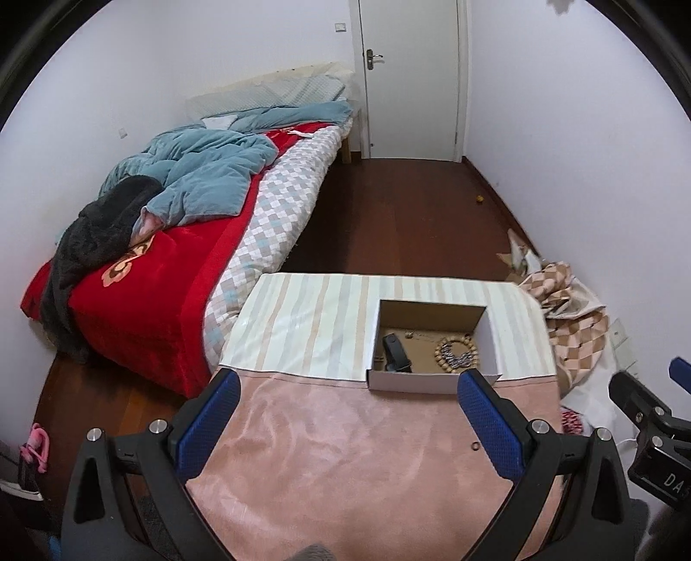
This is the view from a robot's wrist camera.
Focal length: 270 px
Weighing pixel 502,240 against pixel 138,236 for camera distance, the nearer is pixel 138,236.
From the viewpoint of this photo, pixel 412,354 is 405 millimeters away.
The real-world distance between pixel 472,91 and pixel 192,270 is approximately 2326 millimeters.
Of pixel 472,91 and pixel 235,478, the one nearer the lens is pixel 235,478.
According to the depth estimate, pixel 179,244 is 583 millimeters from the camera.
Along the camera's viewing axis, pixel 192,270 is 499 millimeters out.
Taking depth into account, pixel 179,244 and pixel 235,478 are 567 millimeters apart.
